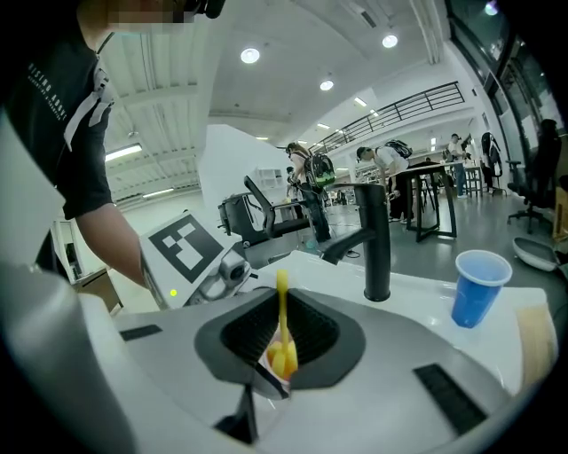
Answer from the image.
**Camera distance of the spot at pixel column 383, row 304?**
0.16 m

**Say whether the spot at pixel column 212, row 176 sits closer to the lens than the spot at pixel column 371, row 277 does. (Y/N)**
N

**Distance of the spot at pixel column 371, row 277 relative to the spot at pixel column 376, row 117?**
7.10 m

